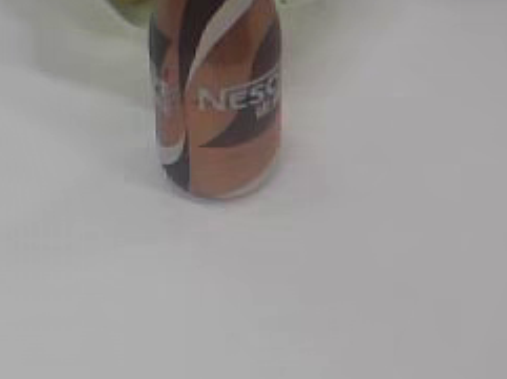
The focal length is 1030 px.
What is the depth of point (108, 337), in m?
0.435
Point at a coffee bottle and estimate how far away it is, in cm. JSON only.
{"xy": [213, 22], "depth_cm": 40.8}
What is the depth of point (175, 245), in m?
0.467
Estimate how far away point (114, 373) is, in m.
0.423
